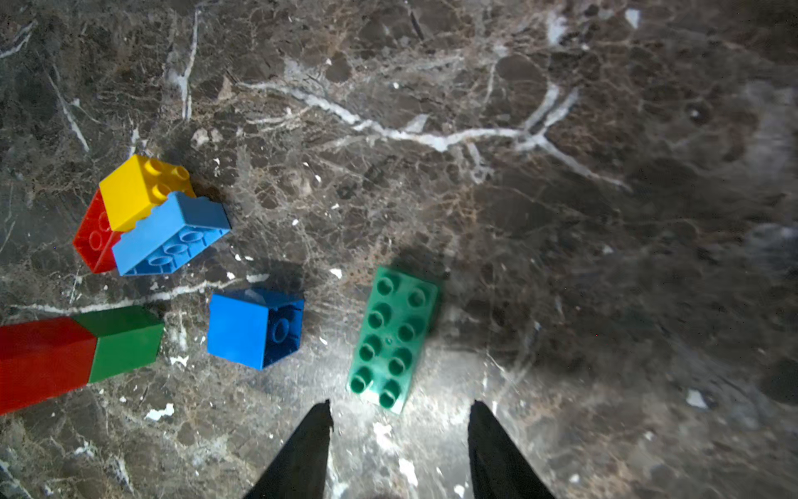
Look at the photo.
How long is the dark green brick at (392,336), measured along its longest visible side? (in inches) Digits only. 2.4
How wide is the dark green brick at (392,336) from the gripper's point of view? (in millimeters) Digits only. 32
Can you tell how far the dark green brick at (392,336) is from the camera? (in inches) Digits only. 5.4
